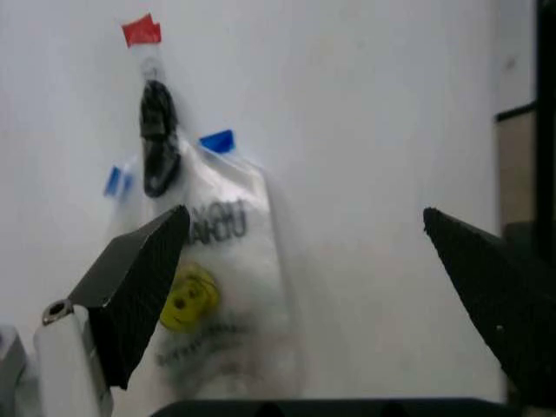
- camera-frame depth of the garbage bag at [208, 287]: 47.7 centimeters
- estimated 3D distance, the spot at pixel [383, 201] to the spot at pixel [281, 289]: 20.3 centimeters
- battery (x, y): not found
